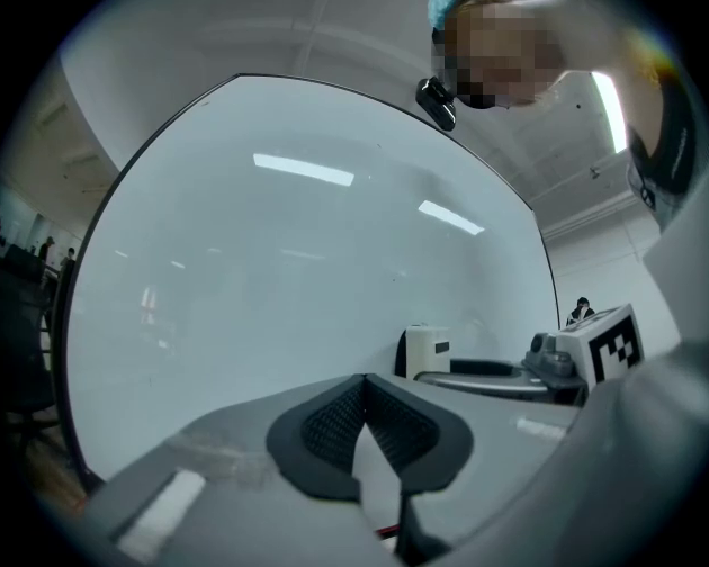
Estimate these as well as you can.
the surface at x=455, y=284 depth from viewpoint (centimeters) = 24.8
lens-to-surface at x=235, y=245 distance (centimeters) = 16.2
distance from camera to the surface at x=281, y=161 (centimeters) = 19.9
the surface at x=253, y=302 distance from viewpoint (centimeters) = 15.8
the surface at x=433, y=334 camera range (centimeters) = 16.0
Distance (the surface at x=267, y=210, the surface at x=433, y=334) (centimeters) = 23.1
